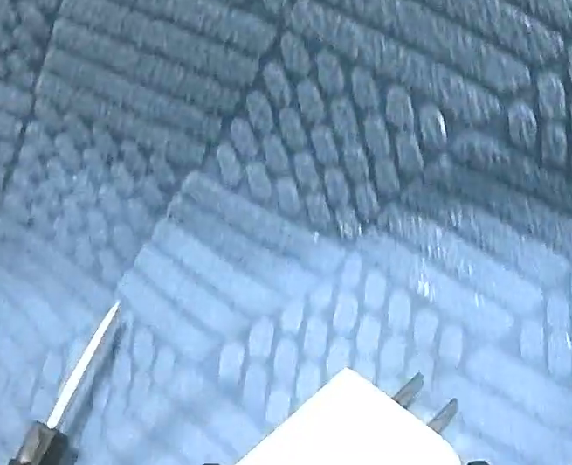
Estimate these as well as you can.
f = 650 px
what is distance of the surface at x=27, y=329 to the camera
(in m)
Approximately 0.252 metres.
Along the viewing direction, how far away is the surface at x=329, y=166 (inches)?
Its depth is about 7.8 inches.
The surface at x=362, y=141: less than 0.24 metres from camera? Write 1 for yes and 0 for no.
1
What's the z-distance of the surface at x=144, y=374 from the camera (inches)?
I'd estimate 8.9 inches.
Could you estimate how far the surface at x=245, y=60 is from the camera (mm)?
It's 177 millimetres away.
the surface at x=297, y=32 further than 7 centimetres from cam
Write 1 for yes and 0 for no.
1
